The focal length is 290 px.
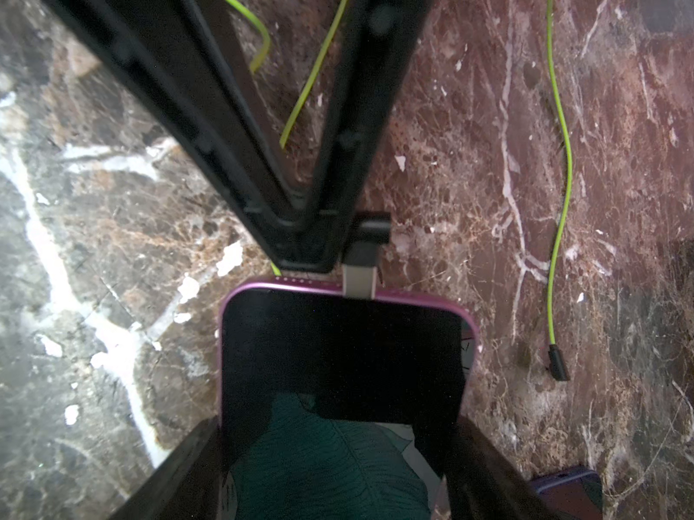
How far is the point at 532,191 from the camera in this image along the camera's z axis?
19.9 cm

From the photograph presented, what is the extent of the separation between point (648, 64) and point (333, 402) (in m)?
0.357

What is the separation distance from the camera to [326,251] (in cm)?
6.4

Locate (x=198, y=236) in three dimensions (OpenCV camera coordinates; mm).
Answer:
(-62, -9, 118)

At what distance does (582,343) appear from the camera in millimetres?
216

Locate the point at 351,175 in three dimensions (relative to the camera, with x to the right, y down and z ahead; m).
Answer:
(0.001, -0.014, 0.051)

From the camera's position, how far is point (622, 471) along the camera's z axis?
0.756 ft

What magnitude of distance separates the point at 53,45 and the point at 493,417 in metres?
0.266

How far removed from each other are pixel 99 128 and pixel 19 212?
0.127 ft

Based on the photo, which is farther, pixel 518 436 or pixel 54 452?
pixel 518 436

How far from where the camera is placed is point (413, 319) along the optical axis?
0.251ft

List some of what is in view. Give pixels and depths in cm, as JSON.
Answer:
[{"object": "pink-framed phone", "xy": [339, 355], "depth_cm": 7.9}]

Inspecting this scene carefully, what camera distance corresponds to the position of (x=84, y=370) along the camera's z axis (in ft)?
0.332

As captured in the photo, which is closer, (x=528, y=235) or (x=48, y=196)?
(x=48, y=196)

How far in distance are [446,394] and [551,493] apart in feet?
0.582

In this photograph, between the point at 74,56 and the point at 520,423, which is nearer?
the point at 74,56

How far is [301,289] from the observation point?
0.074m

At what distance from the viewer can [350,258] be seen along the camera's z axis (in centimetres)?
6.8
